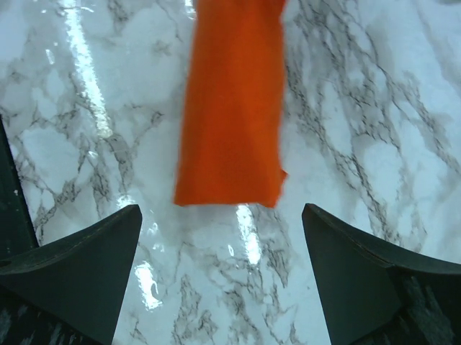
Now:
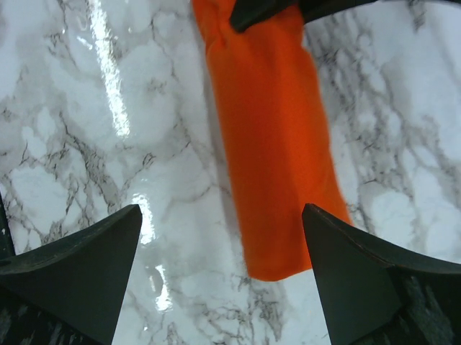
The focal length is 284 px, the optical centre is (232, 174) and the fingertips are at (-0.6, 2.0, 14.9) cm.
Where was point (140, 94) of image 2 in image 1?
[147, 55]
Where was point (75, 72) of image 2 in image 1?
[82, 35]
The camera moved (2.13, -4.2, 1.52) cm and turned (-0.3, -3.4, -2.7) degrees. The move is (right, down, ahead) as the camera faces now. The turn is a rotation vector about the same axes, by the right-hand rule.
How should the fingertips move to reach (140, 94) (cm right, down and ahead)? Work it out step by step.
Match in image 1: (147, 55)
Lens distortion: small
Corrected for the turn = (147, 55) rotated by (0.3, 3.4, 2.7) degrees = (171, 52)
Disparity in y = 52 - 94 = -42 px
Pixels from centre = 52 - 174 = -122 px
Depth = (focal length × move down - pixels from centre × move ahead) / disparity = (284 × (-4.2) - (-122) × 1.52) / (-42) = (-1192.8 - (-185.44)) / (-42) = -1007.36 / (-42) = 24.0 cm
Right of the camera = (x - centre x) × depth / focal length = (140 - 232) × 24.0 / 284 = -7.8 cm
Down from the camera = (y - centre y) × depth / focal length = (94 - 174) × 24.0 / 284 = -6.8 cm
Offset = (right, down, depth) - fingertips = (-7.8, -6.8, 24.0) - (-0.6, 2.0, 14.9) = (-7.2, -8.8, 9.1) cm
Between the fingers? no
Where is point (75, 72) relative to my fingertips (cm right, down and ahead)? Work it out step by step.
Match in image 1: (82, 35)
Lens distortion: small
Corrected for the turn = (82, 35) rotated by (0.3, 3.4, 2.7) degrees = (109, 31)
Disparity in y = 31 - 72 = -41 px
Pixels from centre = 31 - 174 = -143 px
Depth = (focal length × move down - pixels from centre × move ahead) / disparity = (284 × (-4.2) - (-143) × 1.52) / (-41) = (-1192.8 - (-217.36)) / (-41) = -975.44 / (-41) = 23.8 cm
Right of the camera ≈ -13.4 cm
Down from the camera ≈ -8.6 cm
Offset = (right, down, depth) - fingertips = (-13.4, -8.6, 23.8) - (-0.6, 2.0, 14.9) = (-12.8, -10.6, 8.9) cm
Between the fingers? no
